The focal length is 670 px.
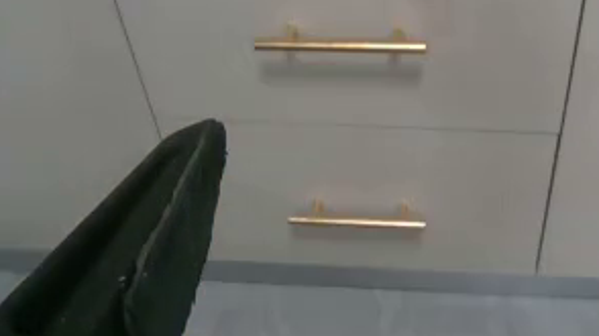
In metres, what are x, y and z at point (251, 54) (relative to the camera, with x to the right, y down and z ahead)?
(-0.039, -0.102, 0.611)

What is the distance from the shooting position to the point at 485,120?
0.609 meters

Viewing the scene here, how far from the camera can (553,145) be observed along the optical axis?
613 mm

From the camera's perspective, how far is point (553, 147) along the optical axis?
0.615 m

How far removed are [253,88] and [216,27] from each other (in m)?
0.070

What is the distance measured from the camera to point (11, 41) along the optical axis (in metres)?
0.663

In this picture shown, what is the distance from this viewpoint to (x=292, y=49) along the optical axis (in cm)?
58.2

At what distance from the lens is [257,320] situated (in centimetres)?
92.5

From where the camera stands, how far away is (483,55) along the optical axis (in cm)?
55.8

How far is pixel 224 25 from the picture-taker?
0.594 meters

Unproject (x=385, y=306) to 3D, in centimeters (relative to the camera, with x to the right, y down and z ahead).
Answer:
(11.8, 18.6, 88.6)

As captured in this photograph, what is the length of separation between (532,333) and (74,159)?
57.9 cm

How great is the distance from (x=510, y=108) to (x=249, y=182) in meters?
0.296

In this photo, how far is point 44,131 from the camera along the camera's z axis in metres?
0.751

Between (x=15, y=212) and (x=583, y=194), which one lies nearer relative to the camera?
(x=583, y=194)

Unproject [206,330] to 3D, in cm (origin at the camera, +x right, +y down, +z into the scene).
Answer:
(-11.8, 22.1, 94.1)

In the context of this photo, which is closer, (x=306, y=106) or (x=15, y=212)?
(x=306, y=106)

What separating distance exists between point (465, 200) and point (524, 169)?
0.077m

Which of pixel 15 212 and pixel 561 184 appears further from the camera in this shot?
pixel 15 212

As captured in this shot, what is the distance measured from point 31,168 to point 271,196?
269 millimetres

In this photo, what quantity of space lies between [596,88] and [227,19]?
1.083ft
